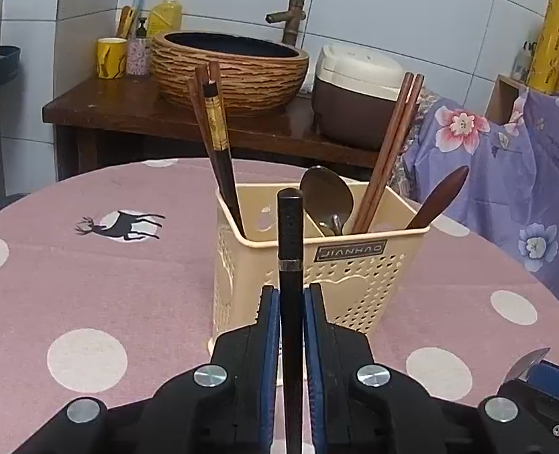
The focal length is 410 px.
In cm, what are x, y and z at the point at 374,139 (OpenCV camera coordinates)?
(19.8, -18.0, 82.8)

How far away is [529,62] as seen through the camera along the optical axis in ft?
3.556

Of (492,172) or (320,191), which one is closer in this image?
(320,191)

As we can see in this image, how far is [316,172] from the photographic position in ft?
0.909

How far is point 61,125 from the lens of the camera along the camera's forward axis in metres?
0.864

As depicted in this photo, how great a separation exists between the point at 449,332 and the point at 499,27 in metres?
1.189

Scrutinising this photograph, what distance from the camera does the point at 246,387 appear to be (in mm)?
80

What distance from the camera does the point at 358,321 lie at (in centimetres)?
31.9

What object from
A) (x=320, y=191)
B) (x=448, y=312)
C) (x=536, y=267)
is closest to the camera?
(x=320, y=191)

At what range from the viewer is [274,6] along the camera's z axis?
42.73 inches

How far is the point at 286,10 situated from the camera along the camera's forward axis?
3.581ft

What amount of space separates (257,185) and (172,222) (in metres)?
0.240

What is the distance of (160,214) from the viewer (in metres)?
0.508

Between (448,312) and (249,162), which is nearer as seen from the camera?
(448,312)

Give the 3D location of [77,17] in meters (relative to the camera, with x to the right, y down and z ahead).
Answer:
(-0.497, -0.496, 0.817)

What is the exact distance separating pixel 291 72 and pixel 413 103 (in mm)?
585

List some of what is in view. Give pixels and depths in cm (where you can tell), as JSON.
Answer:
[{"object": "cream utensil holder", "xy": [358, 271], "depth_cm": 27.5}, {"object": "basin", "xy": [230, 71]}, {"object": "black chopstick", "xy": [290, 238]}]

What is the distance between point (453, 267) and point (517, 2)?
1129mm
